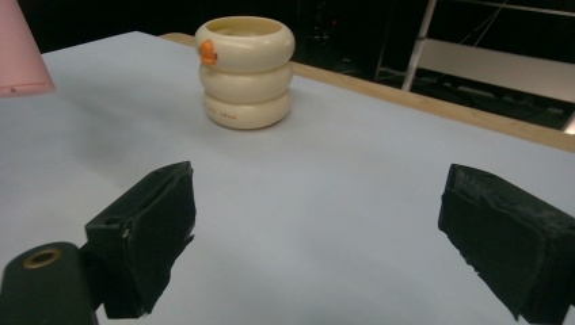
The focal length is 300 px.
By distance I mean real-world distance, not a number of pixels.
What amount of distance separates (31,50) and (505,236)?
0.258 meters

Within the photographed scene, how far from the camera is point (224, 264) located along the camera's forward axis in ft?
0.650

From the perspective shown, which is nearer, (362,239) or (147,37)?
(362,239)

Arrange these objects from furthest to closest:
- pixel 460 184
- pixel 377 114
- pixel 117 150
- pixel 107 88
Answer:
1. pixel 107 88
2. pixel 377 114
3. pixel 117 150
4. pixel 460 184

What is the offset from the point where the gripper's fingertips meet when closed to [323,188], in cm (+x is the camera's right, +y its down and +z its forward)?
(2.3, 1.7, 14.8)

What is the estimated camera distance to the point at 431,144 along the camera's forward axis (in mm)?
321

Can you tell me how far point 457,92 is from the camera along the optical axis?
6.077ft

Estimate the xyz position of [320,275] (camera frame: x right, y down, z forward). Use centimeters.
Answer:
(2.2, 7.5, 19.4)

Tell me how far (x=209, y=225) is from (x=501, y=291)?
0.189 m

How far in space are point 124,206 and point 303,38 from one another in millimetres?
1655

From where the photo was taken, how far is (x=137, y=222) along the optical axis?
0.205 ft

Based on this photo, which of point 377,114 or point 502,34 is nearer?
point 377,114

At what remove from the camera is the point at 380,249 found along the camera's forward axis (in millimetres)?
212

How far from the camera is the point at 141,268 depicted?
6.4cm

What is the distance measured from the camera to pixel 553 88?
1.326 meters

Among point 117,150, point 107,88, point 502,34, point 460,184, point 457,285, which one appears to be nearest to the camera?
point 460,184

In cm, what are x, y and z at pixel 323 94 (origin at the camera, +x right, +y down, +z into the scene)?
(5.0, -9.4, 40.7)

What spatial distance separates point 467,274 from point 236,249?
15.9cm

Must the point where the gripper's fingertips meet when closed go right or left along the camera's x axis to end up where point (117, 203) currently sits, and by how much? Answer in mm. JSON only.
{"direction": "left", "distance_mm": 48}

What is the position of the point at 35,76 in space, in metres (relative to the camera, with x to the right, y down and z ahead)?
(-0.157, -0.054, 0.183)

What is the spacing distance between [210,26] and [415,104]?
30.5 centimetres

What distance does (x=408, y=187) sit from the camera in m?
0.265

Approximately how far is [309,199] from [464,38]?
1.767 meters

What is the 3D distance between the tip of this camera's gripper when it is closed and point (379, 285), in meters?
0.119

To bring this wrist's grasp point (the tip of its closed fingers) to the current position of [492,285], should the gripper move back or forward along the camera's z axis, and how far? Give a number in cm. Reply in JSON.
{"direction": "back", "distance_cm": 4.0}

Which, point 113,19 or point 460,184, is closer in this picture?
point 460,184

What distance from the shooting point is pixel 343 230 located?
224 millimetres
